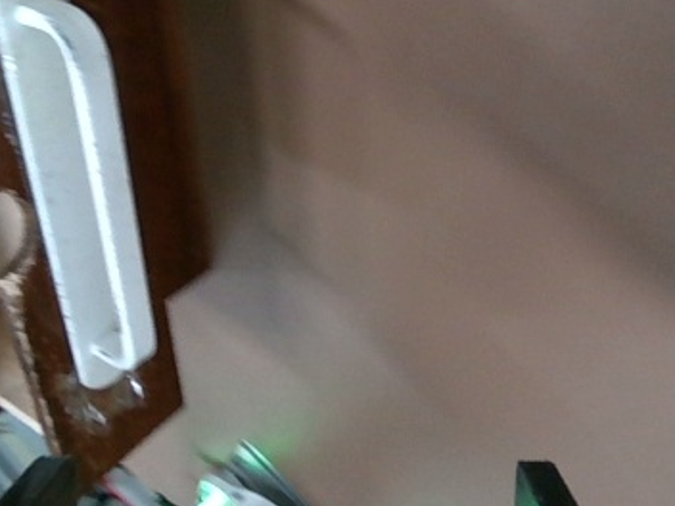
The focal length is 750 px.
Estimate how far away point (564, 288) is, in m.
0.376
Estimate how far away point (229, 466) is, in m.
0.726
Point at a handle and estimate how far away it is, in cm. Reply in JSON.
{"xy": [73, 179], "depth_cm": 31.5}
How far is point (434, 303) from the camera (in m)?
0.441
